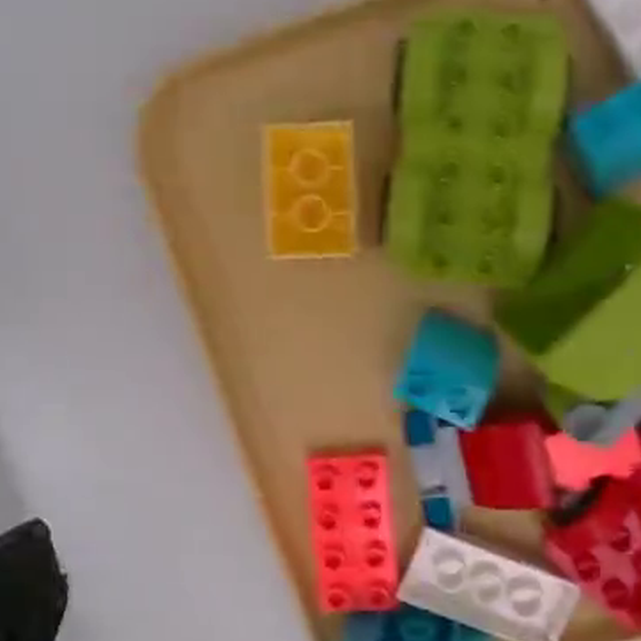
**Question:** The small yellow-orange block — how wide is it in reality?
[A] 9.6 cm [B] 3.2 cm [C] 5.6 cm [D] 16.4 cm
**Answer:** B

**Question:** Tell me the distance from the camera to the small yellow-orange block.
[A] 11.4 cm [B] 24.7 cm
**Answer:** B

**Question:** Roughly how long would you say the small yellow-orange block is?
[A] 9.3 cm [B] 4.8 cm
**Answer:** B

